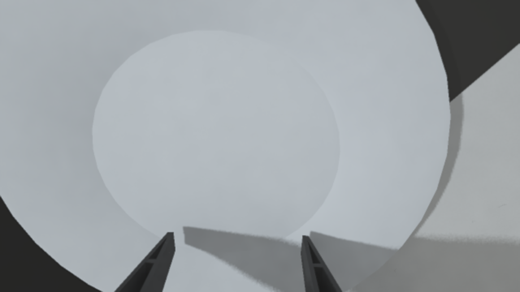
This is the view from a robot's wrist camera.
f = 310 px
[request] Left or right of the claw is point (154,114)?
A. left
B. right
[reply] A
[request] Determine whether point (281,164) is positioned to the right of the gripper in the frame.
A. No
B. Yes
[reply] B
[request] Is point (124,203) right of the gripper or left of it?
A. left
B. right
[reply] A
[request] sideways offset the plate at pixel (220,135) vs gripper
(in millimeters)
[reply] left: 7 millimetres
[request] How far in front of the end effector tip, along its axis, is the plate? (in millimeters)
[reply] 6 millimetres
[request] How far ahead along the tool axis is point (281,164) from the TCP? (in millimeters)
[reply] 6 millimetres
[request] How far does the hand need to go straight ahead to be even with point (124,203)? (in millimeters)
[reply] 6 millimetres
